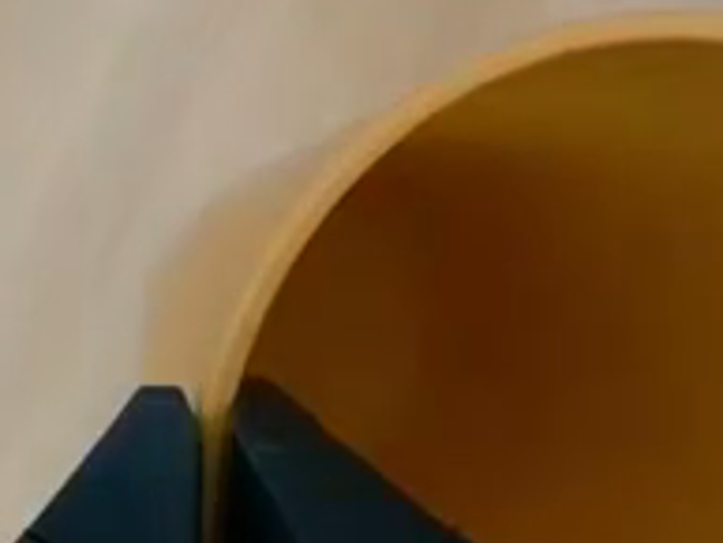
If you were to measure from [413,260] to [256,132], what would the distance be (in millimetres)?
106

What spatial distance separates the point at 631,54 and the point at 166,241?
159 mm

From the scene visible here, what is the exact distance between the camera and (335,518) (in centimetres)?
7.8

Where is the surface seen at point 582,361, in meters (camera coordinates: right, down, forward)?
(0.027, 0.011, 0.167)

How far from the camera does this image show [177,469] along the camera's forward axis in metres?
0.08

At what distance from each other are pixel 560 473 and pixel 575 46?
0.07m

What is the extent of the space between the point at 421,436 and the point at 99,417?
95 millimetres

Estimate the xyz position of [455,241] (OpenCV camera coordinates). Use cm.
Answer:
(1.2, -0.4, 17.1)

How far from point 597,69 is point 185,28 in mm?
166

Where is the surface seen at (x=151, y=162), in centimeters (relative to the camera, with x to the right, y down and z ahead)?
(-4.7, -2.4, 26.5)

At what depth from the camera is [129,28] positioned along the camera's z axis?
10.66 inches

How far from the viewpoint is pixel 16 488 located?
243 mm

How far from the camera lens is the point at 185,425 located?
0.305 feet

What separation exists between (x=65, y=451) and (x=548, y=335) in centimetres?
11.9

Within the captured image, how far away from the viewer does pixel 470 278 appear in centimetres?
17.3

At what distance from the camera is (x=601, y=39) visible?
0.369 ft

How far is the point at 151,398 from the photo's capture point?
9.9 cm

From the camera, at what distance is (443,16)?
286 mm
